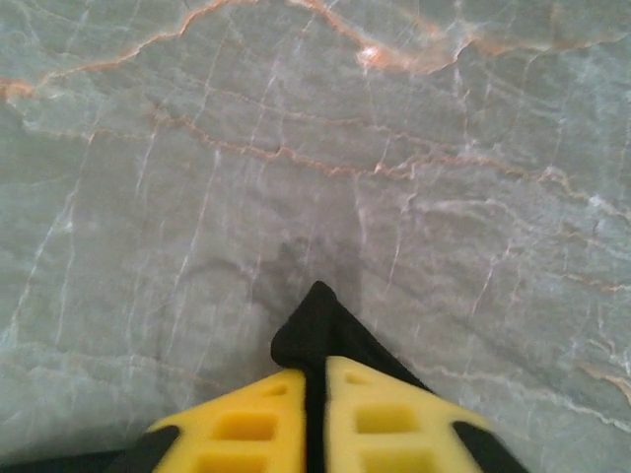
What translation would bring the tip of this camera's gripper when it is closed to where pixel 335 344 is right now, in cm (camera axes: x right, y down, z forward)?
(0.5, -0.9, 0.1)

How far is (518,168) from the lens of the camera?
0.102 metres

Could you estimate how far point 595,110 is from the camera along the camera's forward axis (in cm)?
10.4

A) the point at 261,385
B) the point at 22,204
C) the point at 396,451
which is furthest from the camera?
the point at 22,204

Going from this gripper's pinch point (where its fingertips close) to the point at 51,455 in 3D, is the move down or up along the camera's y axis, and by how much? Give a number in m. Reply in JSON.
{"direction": "down", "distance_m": 0.018}

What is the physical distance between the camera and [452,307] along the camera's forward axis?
0.098m

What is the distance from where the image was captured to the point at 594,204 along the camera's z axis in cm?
10.1

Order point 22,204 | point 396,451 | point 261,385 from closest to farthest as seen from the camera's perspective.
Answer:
point 396,451 < point 261,385 < point 22,204

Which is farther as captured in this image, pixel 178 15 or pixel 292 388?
pixel 178 15

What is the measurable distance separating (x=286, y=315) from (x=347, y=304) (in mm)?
16

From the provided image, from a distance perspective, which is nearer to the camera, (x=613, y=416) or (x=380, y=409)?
(x=380, y=409)

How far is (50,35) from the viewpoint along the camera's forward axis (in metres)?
0.104

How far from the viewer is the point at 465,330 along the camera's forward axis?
3.83 inches

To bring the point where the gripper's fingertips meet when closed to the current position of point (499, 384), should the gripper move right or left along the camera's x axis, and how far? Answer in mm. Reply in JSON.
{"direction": "right", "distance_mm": 46}

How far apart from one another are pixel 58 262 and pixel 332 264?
0.070 meters

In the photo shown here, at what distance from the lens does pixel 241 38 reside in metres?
0.105

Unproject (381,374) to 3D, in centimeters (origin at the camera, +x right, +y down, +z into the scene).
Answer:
(1.5, 2.9, 8.2)

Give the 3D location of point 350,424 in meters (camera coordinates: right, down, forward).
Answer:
(0.007, 0.031, 0.064)

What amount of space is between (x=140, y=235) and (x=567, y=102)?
11.9 centimetres

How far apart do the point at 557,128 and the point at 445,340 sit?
2.54 inches

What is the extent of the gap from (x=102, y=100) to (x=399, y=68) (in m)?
0.080

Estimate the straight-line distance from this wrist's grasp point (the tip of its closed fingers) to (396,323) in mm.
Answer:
25

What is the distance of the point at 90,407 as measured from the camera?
3.70 inches

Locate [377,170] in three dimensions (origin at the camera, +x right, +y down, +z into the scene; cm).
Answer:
(1.7, -1.7, 10.1)

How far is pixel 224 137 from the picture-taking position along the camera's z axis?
0.334ft

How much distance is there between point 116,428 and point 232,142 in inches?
3.02
